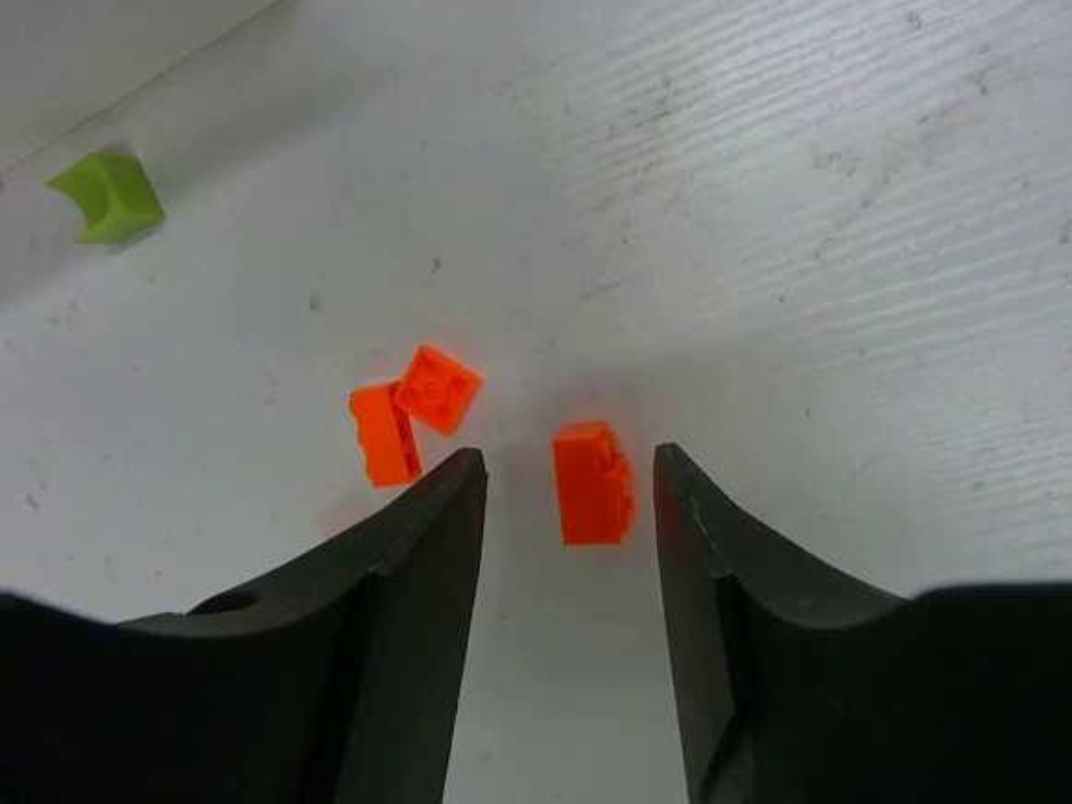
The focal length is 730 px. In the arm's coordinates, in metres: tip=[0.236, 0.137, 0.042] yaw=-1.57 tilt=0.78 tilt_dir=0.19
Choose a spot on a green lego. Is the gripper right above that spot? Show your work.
Green lego: at (107, 187)
Spot straight below the gripper: (575, 453)
Error right in the picture ≈ -0.108 m
Error up in the picture ≈ 0.059 m
Picture right, in the arm's axes = (cos(yaw), sin(yaw)) = (cos(-1.57), sin(-1.57)) = (0.001, -1.000)
Picture up, in the arm's axes = (-sin(yaw), cos(yaw)) = (1.000, 0.001)
Move = error right × picture right + error up × picture up = -0.108 × (0.001, -1.000) + 0.059 × (1.000, 0.001) = (0.059, 0.108) m
Target = tip + move = (0.236, 0.137) + (0.059, 0.108) = (0.295, 0.245) m
Distance to move = √(0.059² + 0.108²) = 0.123 m
Lined up (within 0.02 m)? 0.123 ≥ 0.02, so no
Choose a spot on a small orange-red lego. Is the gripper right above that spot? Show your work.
Small orange-red lego: at (596, 504)
Spot straight below the gripper: (575, 453)
Error right in the picture ≈ 0.005 m
Error up in the picture ≈ -0.011 m
Picture right, in the arm's axes = (cos(yaw), sin(yaw)) = (cos(-1.57), sin(-1.57)) = (0.001, -1.000)
Picture up, in the arm's axes = (-sin(yaw), cos(yaw)) = (1.000, 0.001)
Move = error right × picture right + error up × picture up = 0.005 × (0.001, -1.000) + (-0.011) × (1.000, 0.001) = (-0.011, -0.005) m
Target = tip + move = (0.236, 0.137) + (-0.011, -0.005) = (0.225, 0.132) m
Distance to move = √((-0.011)² + (-0.005)²) = 0.012 m
Lined up (within 0.02 m)? 0.012 < 0.02, so yes
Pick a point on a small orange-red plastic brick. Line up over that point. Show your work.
Small orange-red plastic brick: at (436, 390)
Spot straight below the gripper: (575, 453)
Error right in the picture ≈ -0.035 m
Error up in the picture ≈ 0.012 m
Picture right, in the arm's axes = (cos(yaw), sin(yaw)) = (cos(-1.57), sin(-1.57)) = (0.001, -1.000)
Picture up, in the arm's axes = (-sin(yaw), cos(yaw)) = (1.000, 0.001)
Move = error right × picture right + error up × picture up = -0.035 × (0.001, -1.000) + 0.012 × (1.000, 0.001) = (0.012, 0.035) m
Target = tip + move = (0.236, 0.137) + (0.012, 0.035) = (0.248, 0.172) m
Distance to move = √(0.012² + 0.035²) = 0.037 m
Already lined up (within 0.02 m)? 0.037 ≥ 0.02, so no
